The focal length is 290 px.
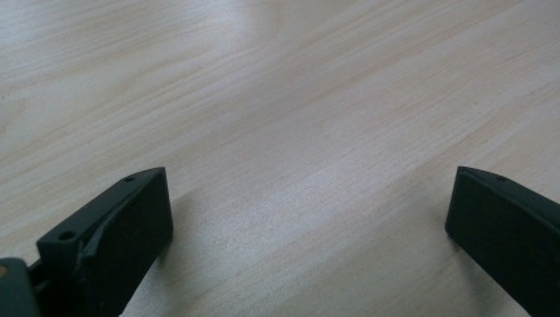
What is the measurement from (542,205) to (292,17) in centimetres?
13.0

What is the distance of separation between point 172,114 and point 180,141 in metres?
0.015

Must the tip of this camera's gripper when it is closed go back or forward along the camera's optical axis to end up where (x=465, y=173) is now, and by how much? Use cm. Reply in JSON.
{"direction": "back", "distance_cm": 3.4}

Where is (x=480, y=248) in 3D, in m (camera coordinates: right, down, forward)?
(0.054, 0.024, 0.077)

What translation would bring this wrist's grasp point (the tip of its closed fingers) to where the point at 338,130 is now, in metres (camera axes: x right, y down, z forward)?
(0.015, -0.019, 0.005)

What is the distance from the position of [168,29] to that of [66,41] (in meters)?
0.050

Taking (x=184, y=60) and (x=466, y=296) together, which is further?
(x=184, y=60)

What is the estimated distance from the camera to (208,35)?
14.3 cm

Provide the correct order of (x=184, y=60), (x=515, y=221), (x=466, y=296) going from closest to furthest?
(x=515, y=221) < (x=466, y=296) < (x=184, y=60)

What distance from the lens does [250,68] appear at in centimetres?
13.4

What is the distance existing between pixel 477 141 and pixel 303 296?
9.2 cm

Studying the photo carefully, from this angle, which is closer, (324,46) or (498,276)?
(498,276)

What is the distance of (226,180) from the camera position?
0.109 m

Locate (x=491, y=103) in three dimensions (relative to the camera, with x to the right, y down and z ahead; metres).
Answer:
(0.092, -0.024, 0.124)

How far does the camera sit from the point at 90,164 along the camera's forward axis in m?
0.112

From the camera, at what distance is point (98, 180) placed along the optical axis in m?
0.109

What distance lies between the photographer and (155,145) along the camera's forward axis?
0.115m

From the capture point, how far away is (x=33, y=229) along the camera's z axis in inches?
3.98

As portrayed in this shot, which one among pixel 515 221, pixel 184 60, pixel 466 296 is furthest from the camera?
pixel 184 60

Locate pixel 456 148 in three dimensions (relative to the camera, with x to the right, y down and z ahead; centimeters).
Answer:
(7.1, -0.4, 11.4)

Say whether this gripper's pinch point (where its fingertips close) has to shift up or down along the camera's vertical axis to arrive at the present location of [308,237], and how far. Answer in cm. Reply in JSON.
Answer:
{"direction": "down", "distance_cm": 2.0}

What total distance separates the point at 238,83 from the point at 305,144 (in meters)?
0.043

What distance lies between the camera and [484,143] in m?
0.115

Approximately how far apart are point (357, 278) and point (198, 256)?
53mm

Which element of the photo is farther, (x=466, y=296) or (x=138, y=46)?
(x=138, y=46)

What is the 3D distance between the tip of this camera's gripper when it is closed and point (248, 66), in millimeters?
60

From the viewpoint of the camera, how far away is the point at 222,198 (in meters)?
0.106
